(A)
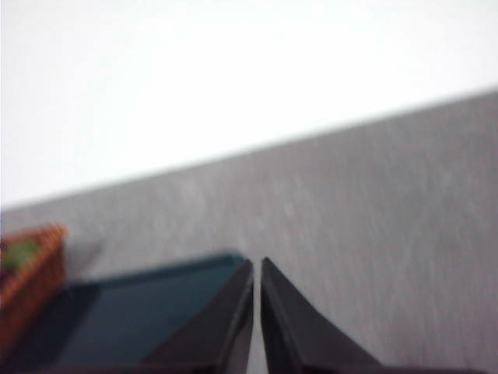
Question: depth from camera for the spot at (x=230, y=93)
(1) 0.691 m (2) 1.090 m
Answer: 1

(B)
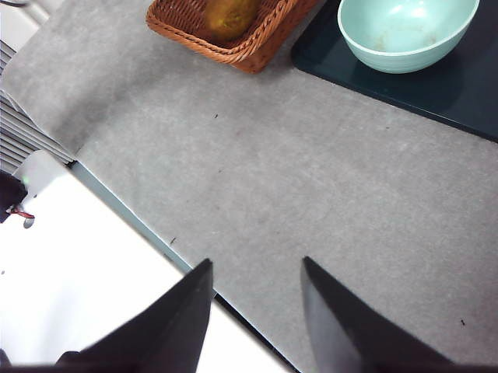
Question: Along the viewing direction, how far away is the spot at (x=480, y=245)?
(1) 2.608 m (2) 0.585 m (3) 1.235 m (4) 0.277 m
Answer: 4

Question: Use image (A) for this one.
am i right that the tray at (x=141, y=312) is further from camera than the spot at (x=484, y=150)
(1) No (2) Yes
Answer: 1

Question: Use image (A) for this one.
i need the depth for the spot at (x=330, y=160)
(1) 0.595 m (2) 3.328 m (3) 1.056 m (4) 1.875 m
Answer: 1

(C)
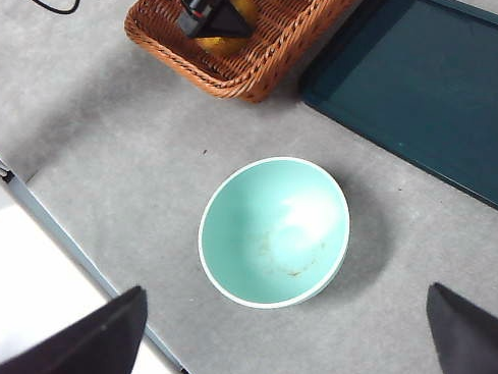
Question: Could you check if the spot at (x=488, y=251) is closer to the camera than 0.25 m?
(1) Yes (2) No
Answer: 2

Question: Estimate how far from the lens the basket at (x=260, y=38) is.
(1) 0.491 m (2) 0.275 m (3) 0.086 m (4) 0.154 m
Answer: 1

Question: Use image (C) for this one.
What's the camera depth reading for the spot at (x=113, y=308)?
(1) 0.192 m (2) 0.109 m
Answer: 2

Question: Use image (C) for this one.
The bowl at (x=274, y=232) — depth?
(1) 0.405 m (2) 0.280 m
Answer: 1

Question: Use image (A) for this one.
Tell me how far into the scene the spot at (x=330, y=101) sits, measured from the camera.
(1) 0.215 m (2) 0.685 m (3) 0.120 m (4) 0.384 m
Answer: 2

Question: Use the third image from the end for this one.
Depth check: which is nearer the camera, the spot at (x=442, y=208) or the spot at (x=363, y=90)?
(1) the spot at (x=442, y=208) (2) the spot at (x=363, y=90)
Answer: 1

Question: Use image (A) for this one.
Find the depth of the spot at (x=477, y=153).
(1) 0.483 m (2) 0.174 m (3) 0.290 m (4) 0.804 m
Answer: 1

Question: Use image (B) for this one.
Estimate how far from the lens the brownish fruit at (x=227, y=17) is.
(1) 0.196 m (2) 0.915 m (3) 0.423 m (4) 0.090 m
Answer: 3

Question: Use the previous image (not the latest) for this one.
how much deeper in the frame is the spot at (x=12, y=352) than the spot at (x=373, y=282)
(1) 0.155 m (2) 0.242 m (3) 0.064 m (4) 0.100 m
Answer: 4

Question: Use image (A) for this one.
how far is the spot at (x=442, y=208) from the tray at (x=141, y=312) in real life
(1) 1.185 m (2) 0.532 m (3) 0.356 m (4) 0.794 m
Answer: 3

